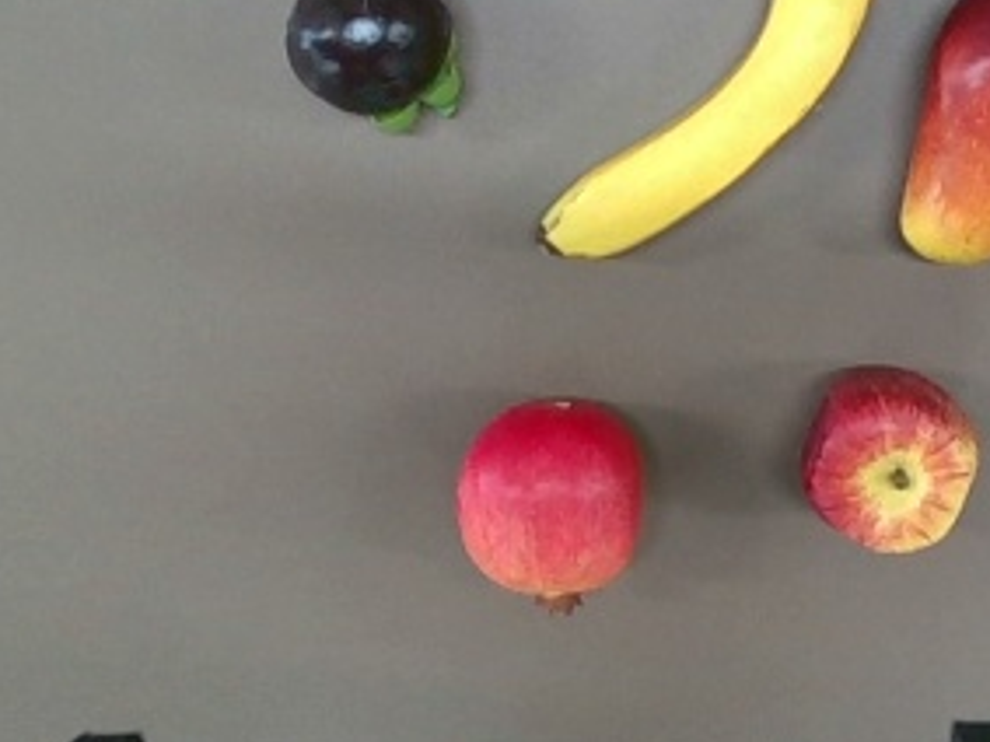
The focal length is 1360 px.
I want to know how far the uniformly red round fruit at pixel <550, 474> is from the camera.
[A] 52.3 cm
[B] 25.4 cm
A
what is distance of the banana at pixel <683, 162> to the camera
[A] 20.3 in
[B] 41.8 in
A
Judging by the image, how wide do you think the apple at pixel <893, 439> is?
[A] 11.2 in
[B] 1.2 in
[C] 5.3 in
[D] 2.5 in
D
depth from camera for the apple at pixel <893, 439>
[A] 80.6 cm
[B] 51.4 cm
B
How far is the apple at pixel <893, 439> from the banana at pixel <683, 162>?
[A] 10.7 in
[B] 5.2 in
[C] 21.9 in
B
